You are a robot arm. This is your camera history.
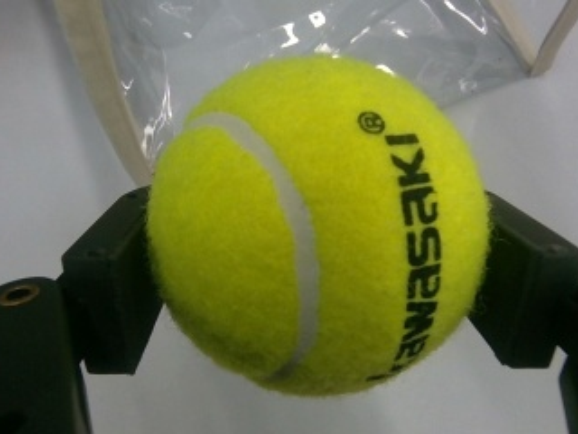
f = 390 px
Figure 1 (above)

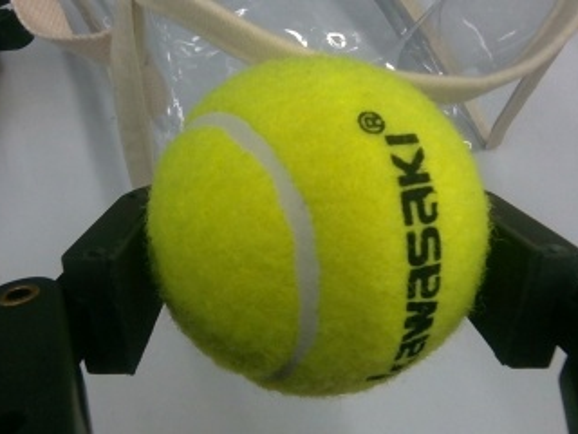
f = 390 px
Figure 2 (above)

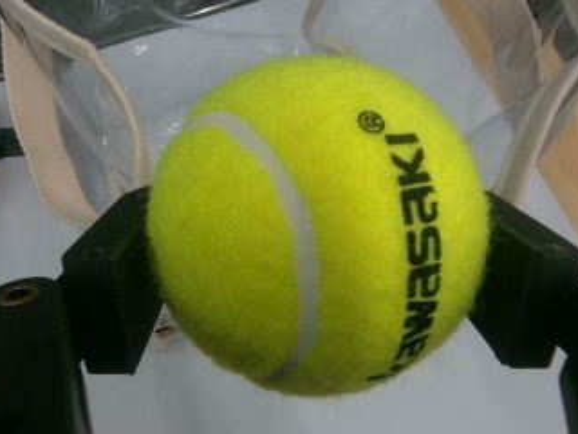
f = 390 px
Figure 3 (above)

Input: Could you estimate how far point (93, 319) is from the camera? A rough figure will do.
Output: approx. 73 millimeters
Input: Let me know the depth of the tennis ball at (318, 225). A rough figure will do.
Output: approx. 60 millimeters
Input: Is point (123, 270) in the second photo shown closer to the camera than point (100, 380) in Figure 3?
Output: yes
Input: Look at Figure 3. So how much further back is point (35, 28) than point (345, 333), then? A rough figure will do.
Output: approx. 82 millimeters
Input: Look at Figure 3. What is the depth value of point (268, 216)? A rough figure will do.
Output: approx. 61 millimeters
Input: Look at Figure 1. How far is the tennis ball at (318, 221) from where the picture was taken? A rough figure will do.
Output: approx. 60 millimeters
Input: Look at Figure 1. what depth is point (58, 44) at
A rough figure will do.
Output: approx. 276 millimeters
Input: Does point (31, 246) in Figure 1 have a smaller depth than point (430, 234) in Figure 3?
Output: no
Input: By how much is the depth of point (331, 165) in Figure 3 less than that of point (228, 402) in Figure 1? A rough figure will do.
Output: 150 millimeters
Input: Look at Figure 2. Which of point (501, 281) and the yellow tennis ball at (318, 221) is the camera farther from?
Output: point (501, 281)
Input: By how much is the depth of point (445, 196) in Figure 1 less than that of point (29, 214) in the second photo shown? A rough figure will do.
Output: 227 millimeters
